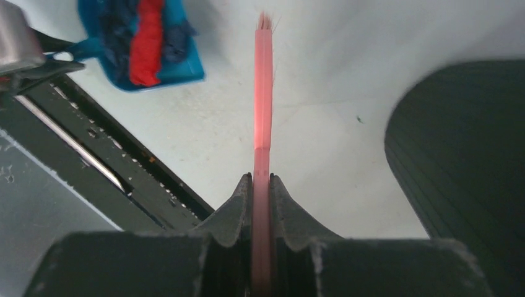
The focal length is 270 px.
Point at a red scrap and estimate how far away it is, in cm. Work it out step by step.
Position in the image: (147, 43)
Endpoints: (131, 41), (162, 43)
Span in the image = √((162 − 131)² + (43 − 41)²) = 31 px
Physical span ≈ 3.1 cm
Depth = focal length × physical span / span in the image = 270 × 3.1 / 31 = 27.0 cm
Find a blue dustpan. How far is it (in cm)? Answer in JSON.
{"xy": [184, 72], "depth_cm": 33.1}
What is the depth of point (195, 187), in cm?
40.7
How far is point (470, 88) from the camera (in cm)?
24.9
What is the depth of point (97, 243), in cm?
3.2
